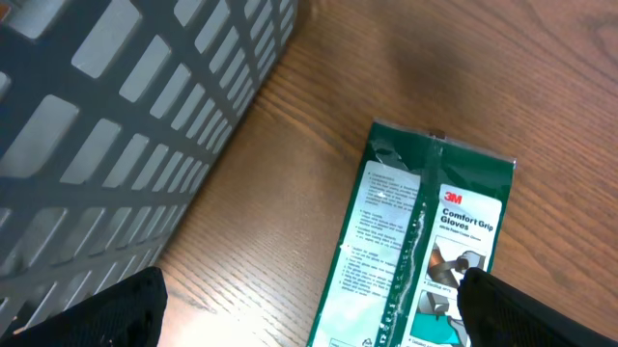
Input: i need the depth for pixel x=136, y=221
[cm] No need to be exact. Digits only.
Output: 18
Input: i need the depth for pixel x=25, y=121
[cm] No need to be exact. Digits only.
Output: 8
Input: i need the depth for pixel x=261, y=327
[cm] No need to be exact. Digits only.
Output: 28
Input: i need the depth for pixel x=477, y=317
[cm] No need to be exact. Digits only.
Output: 9
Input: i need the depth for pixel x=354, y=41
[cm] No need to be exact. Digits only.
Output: 32
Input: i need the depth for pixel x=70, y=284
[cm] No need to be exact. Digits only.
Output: 15
